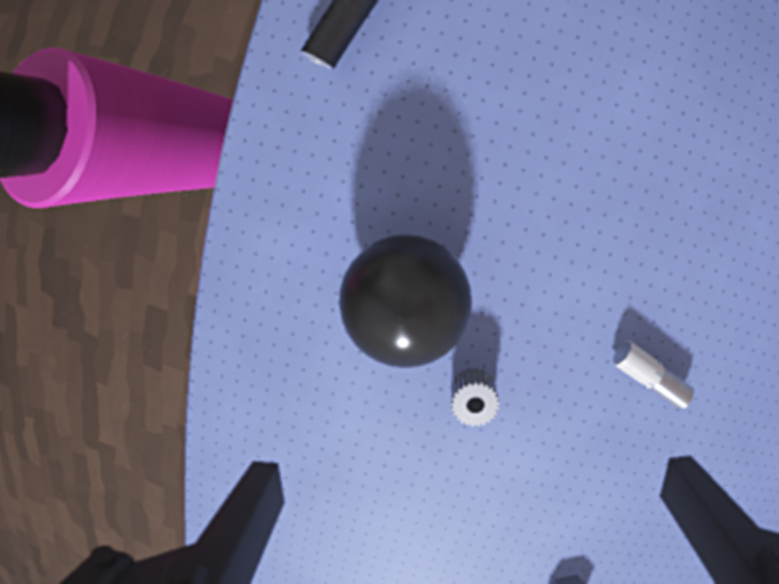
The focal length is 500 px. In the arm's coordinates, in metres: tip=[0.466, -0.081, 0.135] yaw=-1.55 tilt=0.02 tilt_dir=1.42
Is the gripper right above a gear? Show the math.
Gear: at (474, 386)
Going straight down, the gripper lands at: (461, 334)
Error right in the image ≈ 0.008 m
Error up in the image ≈ -0.032 m
Image right, in the arm's axes = (cos(yaw), sin(yaw)) = (cos(-1.55), sin(-1.55)) = (0.021, -1.000)
Image up, in the arm's axes = (-sin(yaw), cos(yaw)) = (1.000, 0.021)
Move = error right * image right + error up * image up = 0.008 * (0.021, -1.000) + (-0.032) * (1.000, 0.021) = (-0.032, -0.009) m
Target = tip + move = (0.466, -0.081) + (-0.032, -0.009) = (0.434, -0.090) m
Length of the move = sqrt((-0.032)^2 + (-0.009)^2) = 0.033 m
Lined up (within 0.02 m)? 0.033 >= 0.02, so no
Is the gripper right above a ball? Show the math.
Ball: at (404, 300)
Going straight down, the gripper lands at: (461, 334)
Error right in the image ≈ -0.022 m
Error up in the image ≈ 0.017 m
Image right, in the arm's axes = (cos(yaw), sin(yaw)) = (cos(-1.55), sin(-1.55)) = (0.021, -1.000)
Image up, in the arm's axes = (-sin(yaw), cos(yaw)) = (1.000, 0.021)
Move = error right * image right + error up * image up = -0.022 * (0.021, -1.000) + 0.017 * (1.000, 0.021) = (0.017, 0.022) m
Target = tip + move = (0.466, -0.081) + (0.017, 0.022) = (0.483, -0.059) m
Length of the move = sqrt(0.017^2 + 0.022^2) = 0.028 m
Lined up (within 0.02 m)? 0.028 >= 0.02, so no
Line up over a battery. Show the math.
Battery: at (653, 375)
Going straight down, the gripper lands at: (461, 334)
Error right in the image ≈ 0.099 m
Error up in the image ≈ -0.031 m
Image right, in the arm's axes = (cos(yaw), sin(yaw)) = (cos(-1.55), sin(-1.55)) = (0.021, -1.000)
Image up, in the arm's axes = (-sin(yaw), cos(yaw)) = (1.000, 0.021)
Move = error right * image right + error up * image up = 0.099 * (0.021, -1.000) + (-0.031) * (1.000, 0.021) = (-0.029, -0.100) m
Target = tip + move = (0.466, -0.081) + (-0.029, -0.100) = (0.437, -0.181) m
Length of the move = sqrt((-0.029)^2 + (-0.100)^2) = 0.104 m
Lined up already (within 0.02 m)? 0.104 >= 0.02, so no
